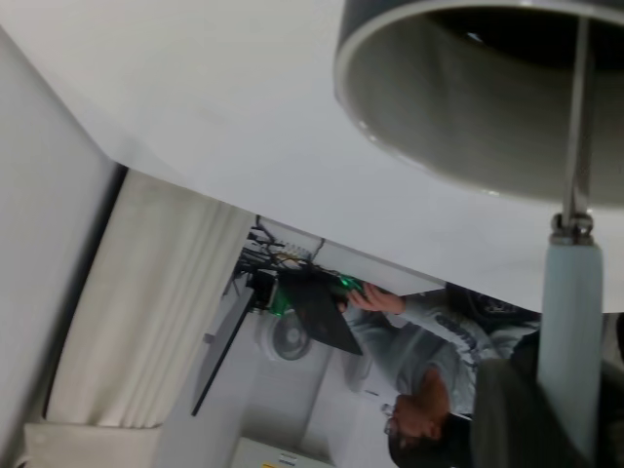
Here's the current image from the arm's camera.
What's the spatial distance between the point at x=144, y=150 and the seated person at x=429, y=385?
approximately 1.61 meters
What's the spatial distance between the laptop at x=313, y=313 and the point at x=374, y=295?
approximately 0.32 meters
What's the spatial distance between the point at x=414, y=177 and the point at x=459, y=281?
approximately 0.34 meters
What's the spatial distance between the point at x=258, y=447 and the point at x=174, y=401?
approximately 2.35 meters
closer one? the point at x=374, y=295 / the seated person at x=429, y=385
the point at x=374, y=295
